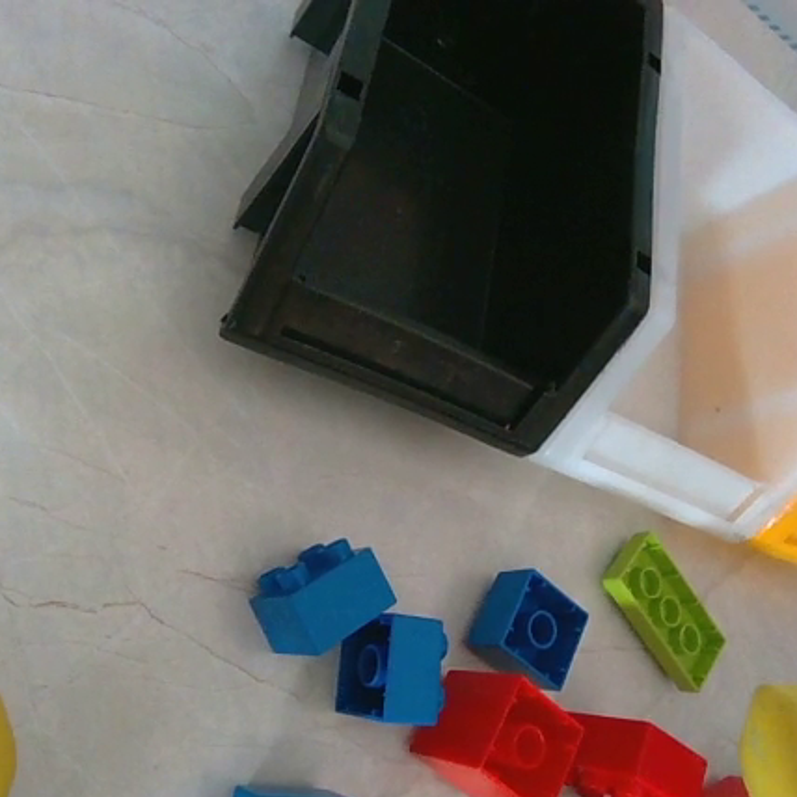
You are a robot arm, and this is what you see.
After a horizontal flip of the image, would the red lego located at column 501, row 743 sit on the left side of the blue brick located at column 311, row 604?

Yes.

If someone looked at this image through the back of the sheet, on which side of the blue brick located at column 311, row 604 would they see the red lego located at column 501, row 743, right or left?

Left.

